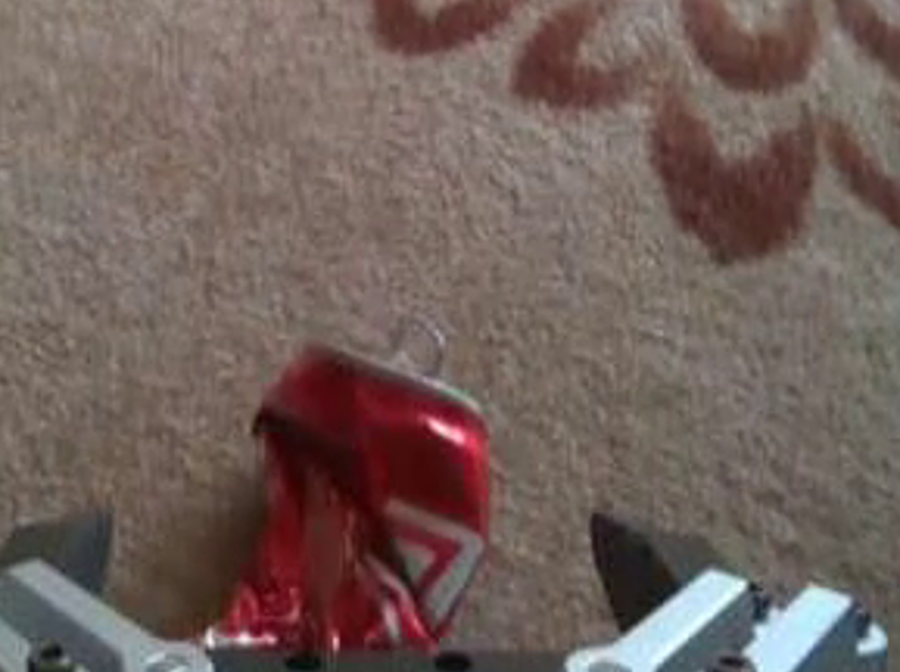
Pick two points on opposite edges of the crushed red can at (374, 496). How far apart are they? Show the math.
Actual size ≈ 5.6 cm
Opposite edges: (266, 472), (488, 522)
Size in the image = √((488 - 266)² + (522 - 472)²) = 228 px
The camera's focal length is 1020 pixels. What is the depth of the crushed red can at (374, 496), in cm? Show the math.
Distance from the camera = focal length × actual size / size in the image = 1020 × 5.6 / 228 = 25.1 cm
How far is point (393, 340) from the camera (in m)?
0.31
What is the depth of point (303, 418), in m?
0.25
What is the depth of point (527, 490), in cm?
28.3
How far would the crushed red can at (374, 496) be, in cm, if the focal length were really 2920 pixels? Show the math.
Distance from the camera = focal length × actual size / size in the image = 2920 × 5.6 / 228 = 71.7 cm
